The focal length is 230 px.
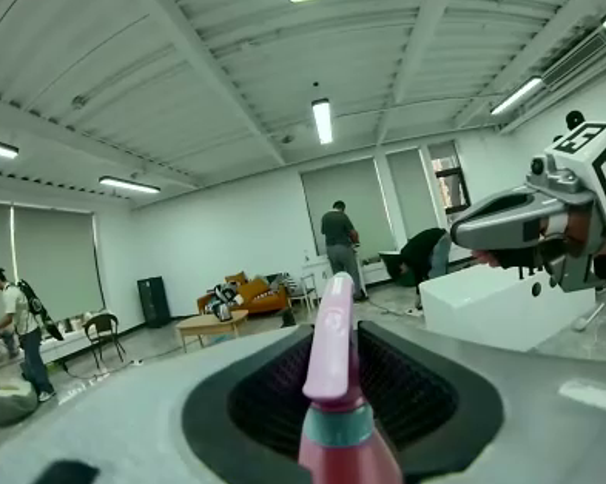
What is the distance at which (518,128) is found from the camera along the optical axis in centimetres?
350.7

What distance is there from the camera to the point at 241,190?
468.4 cm

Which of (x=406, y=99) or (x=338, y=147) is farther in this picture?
(x=338, y=147)

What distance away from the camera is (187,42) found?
1.192 metres

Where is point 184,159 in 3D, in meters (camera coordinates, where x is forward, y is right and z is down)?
(3.558, -2.007, -1.329)

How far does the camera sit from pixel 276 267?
4.619m

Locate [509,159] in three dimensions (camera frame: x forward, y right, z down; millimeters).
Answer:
(3811, 4584, -1749)

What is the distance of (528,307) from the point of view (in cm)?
122.6

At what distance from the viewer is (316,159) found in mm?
4478

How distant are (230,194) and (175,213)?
1.395 m

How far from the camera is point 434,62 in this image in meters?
2.004

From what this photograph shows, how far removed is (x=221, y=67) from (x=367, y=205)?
11.569 ft

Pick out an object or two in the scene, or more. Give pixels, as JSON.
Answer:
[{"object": "bottle", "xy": [347, 455]}]

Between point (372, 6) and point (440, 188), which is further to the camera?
point (440, 188)

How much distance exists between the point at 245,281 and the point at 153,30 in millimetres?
4158

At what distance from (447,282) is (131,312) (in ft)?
18.628

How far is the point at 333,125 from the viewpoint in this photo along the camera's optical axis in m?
3.460

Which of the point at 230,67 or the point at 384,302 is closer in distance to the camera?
the point at 230,67
